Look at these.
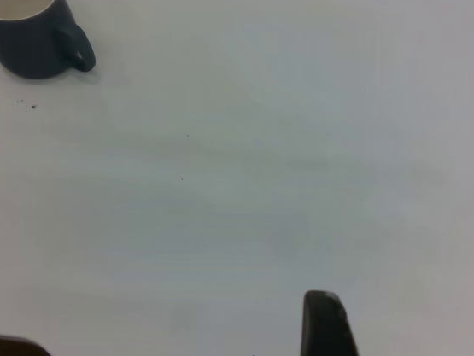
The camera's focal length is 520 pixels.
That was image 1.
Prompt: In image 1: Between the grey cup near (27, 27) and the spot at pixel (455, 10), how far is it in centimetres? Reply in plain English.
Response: About 50.3 cm.

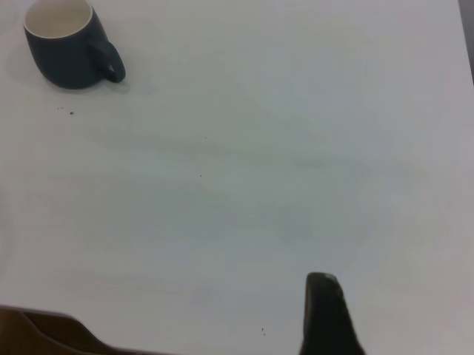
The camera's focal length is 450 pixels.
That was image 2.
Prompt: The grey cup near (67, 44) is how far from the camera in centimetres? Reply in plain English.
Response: The grey cup near (67, 44) sits about 51.6 cm away.

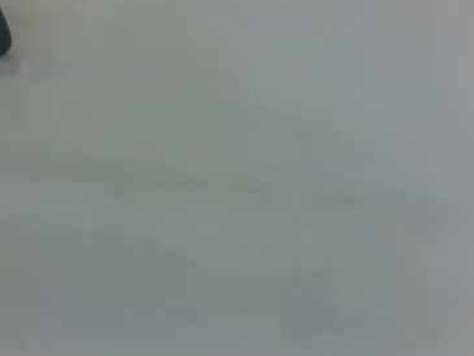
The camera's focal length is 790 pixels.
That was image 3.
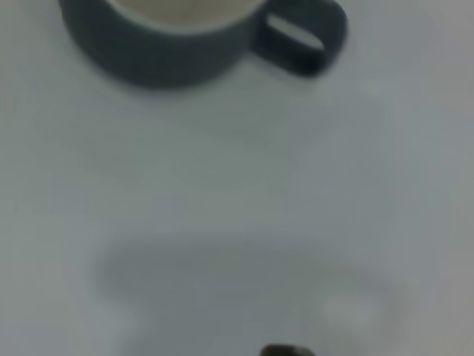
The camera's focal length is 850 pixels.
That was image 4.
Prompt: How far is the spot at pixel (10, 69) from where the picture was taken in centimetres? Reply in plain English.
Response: It's 37.8 cm away.

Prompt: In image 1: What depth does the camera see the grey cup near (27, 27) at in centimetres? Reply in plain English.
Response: Approximately 51.1 cm.

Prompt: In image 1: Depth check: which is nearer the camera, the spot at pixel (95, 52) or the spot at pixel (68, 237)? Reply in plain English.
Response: That would be the spot at pixel (68, 237).

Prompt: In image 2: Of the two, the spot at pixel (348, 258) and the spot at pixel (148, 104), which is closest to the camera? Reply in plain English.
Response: Pretty sure it's the spot at pixel (348, 258).

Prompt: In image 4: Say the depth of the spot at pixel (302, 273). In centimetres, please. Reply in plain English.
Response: The camera is 39.4 cm from the spot at pixel (302, 273).

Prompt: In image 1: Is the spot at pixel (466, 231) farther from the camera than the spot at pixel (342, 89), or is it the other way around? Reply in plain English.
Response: The spot at pixel (342, 89) is more distant.

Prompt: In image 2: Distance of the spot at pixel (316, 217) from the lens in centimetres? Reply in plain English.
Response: Roughly 50.2 cm from the viewpoint.

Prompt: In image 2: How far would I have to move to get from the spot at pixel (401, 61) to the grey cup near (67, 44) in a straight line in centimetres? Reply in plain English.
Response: Around 42.8 cm.

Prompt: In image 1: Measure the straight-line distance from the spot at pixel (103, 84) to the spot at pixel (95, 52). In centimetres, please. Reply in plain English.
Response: Just about 5.0 cm.

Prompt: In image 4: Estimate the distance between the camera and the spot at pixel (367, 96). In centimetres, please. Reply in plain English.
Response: Approximately 41.0 cm.

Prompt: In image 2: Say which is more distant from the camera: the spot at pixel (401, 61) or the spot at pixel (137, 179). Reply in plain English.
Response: The spot at pixel (401, 61) lies farther out.

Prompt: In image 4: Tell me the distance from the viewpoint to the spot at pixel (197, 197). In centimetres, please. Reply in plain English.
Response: Somewhere near 38.8 cm.

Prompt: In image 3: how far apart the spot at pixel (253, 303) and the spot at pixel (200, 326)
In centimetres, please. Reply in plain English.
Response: Approximately 3.7 cm.

